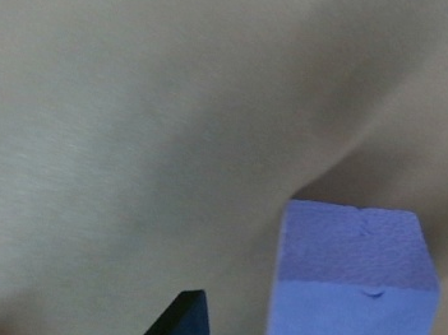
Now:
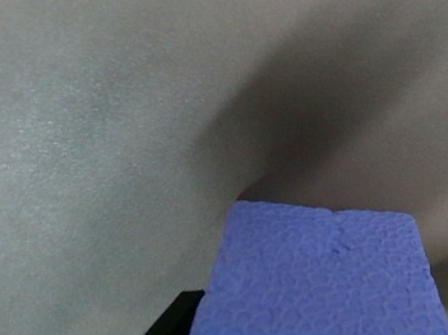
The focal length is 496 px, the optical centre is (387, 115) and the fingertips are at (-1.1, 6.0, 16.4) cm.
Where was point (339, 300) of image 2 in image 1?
[367, 263]
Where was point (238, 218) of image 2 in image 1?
[294, 210]
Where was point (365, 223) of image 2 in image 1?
[381, 217]
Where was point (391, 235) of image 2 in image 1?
[399, 225]
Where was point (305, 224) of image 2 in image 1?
[340, 216]
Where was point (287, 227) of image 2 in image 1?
[328, 218]
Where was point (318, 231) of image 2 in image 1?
[349, 221]
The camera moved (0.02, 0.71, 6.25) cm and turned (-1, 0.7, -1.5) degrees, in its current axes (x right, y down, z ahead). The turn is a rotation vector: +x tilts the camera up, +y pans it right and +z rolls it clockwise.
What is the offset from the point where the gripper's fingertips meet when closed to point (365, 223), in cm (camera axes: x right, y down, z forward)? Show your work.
Match in image 1: (381, 217)
Lens distortion: small
With the camera's turn undone = (381, 217) rotated by (1, -0.7, 1.5) degrees = (372, 208)
Shift in y = 208 - 223 = -15 px
Pixels from centre = 208 - 115 = 93 px
Depth = (focal length * move down - pixels from centre * move ahead) / shift = (496 * 0.71 - 93 * 6.25) / (-15) = (352.16 - 581.25) / (-15) = -229.09 / (-15) = 15.3 cm
Right of the camera = (x - centre x) * depth / focal length = (365 - 387) * 15.3 / 496 = -0.7 cm
Down from the camera = (y - centre y) * depth / focal length = (223 - 115) * 15.3 / 496 = 3.3 cm
From the fingertips = (right, down, depth) - fingertips = (-0.7, 3.3, 15.3) - (-1.1, 6.0, 16.4) = (0.4, -2.7, -1.1) cm
Is that point where the fingertips would close? no
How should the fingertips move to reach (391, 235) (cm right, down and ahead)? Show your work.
Match in image 1: (399, 225)
Lens distortion: small
With the camera's turn undone = (399, 225) rotated by (1, -0.7, 1.5) degrees = (390, 216)
Shift in y = 216 - 235 = -19 px
Pixels from centre = 216 - 115 = 101 px
Depth = (focal length * move down - pixels from centre * move ahead) / shift = (496 * 0.71 - 101 * 6.25) / (-19) = (352.16 - 631.25) / (-19) = -279.09 / (-19) = 14.7 cm
Right of the camera = (x - centre x) * depth / focal length = (391 - 387) * 14.7 / 496 = 0.1 cm
Down from the camera = (y - centre y) * depth / focal length = (235 - 115) * 14.7 / 496 = 3.6 cm
From the fingertips = (right, down, depth) - fingertips = (0.1, 3.6, 14.7) - (-1.1, 6.0, 16.4) = (1.2, -2.4, -1.7) cm
Is that point where the fingertips would close? no
